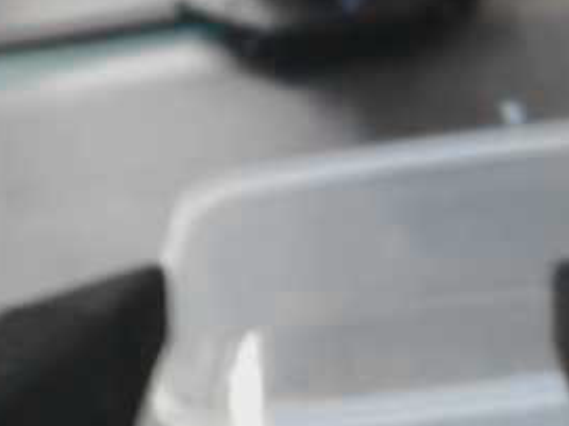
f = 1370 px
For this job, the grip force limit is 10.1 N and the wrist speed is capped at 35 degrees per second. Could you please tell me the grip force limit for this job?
10.1 N
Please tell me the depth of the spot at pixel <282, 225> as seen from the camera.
approx. 47.9 centimetres
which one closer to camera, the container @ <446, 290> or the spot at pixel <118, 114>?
the container @ <446, 290>
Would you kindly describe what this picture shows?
The picture shows a blurry view of a clear or whitish plastic container on a grey surface, with dark gripper fingers at the left and right edges and a dark object in the background at the top.
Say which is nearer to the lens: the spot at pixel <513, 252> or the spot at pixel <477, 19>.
the spot at pixel <513, 252>
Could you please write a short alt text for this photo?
A blurry close-up of a translucent plastic container between two dark gripper fingers.
